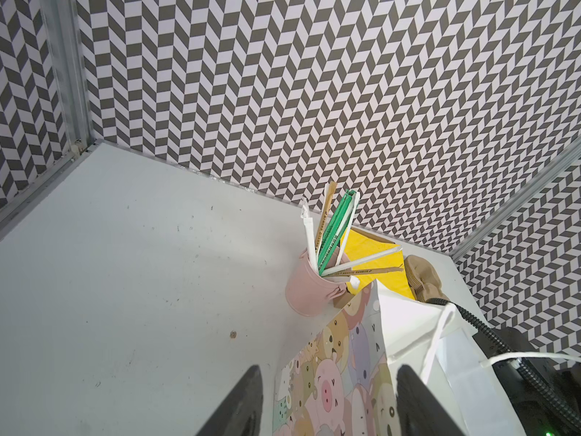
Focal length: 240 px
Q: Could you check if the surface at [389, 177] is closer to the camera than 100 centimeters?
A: Yes.
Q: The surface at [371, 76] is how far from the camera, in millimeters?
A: Its depth is about 547 millimeters.
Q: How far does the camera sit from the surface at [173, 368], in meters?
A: Maybe 0.349 meters.
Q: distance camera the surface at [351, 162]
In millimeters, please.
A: The depth is 672 millimeters.
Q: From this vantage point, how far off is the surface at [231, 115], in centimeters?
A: The depth is 60.0 centimeters.
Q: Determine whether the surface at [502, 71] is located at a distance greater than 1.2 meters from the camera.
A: No.
